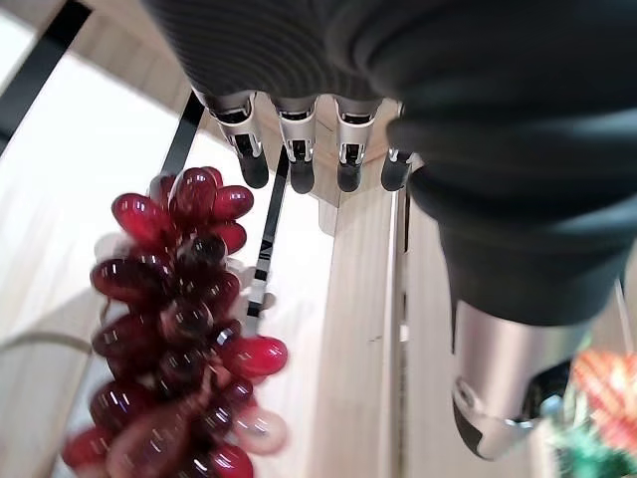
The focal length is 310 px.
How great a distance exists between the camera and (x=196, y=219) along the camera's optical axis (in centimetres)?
14.0

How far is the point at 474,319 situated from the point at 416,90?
4.4 cm

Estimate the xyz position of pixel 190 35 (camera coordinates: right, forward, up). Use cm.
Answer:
(-2.6, 6.0, 4.3)

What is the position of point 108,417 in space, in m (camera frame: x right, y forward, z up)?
(-0.078, 0.113, -0.058)

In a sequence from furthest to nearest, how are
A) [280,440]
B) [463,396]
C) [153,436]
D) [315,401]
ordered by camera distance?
[315,401]
[280,440]
[153,436]
[463,396]

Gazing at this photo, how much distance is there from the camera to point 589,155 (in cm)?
3.9

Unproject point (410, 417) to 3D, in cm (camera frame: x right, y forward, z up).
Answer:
(4.6, 16.7, -8.6)

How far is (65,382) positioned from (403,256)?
0.185 meters

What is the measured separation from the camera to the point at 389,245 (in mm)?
223

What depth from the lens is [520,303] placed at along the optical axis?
5.5 cm

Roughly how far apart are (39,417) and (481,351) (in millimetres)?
157

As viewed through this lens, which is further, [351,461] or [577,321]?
[351,461]

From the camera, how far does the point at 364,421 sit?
7.53 inches

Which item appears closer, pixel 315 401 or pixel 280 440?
pixel 280 440

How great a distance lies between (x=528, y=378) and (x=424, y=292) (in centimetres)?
12.2

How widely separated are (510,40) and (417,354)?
0.537 feet

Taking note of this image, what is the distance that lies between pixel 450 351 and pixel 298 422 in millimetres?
115

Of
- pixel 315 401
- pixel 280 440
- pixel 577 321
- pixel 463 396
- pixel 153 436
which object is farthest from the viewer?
pixel 315 401

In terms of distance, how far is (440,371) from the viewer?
6.34 inches

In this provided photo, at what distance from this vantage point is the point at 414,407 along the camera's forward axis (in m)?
0.167

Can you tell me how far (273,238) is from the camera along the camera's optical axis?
23.0 cm

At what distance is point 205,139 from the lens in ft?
0.643

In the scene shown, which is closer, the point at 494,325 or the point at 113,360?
the point at 494,325
